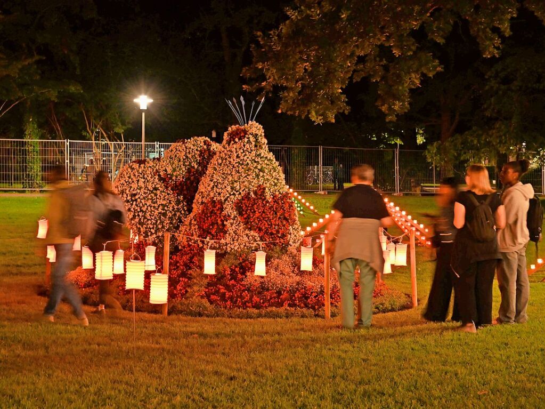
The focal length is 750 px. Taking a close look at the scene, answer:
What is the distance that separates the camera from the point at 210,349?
733cm

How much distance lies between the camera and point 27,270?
13.6 meters

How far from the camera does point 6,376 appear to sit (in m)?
6.17

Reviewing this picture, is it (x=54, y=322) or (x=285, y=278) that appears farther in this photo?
(x=285, y=278)

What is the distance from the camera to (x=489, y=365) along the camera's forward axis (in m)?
6.62

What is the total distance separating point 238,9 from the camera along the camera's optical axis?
134 ft

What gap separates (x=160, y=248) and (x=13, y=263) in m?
3.70

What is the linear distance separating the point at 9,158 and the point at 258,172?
18.4 meters

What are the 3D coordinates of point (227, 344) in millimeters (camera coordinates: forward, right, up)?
(7602, -460, -1419)

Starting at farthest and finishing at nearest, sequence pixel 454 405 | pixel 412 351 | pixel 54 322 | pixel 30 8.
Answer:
pixel 30 8 > pixel 54 322 > pixel 412 351 > pixel 454 405

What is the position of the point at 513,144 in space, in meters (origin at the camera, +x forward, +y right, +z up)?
(21.88, 7.06, 1.76)

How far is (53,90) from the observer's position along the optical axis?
31234 millimetres

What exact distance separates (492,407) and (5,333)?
16.8ft

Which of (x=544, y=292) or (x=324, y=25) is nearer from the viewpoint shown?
(x=544, y=292)

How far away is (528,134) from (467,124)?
12962 mm

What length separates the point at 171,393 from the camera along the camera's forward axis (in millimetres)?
5684

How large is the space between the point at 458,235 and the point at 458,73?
952 inches

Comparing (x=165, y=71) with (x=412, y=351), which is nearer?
(x=412, y=351)

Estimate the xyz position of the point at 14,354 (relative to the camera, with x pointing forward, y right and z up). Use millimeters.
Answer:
(6957, -2404, -1398)

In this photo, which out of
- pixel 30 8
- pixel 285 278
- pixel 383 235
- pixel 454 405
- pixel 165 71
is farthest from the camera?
pixel 165 71

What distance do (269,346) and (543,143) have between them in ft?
58.0

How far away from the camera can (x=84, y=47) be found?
3647cm

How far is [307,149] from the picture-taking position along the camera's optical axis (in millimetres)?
30344
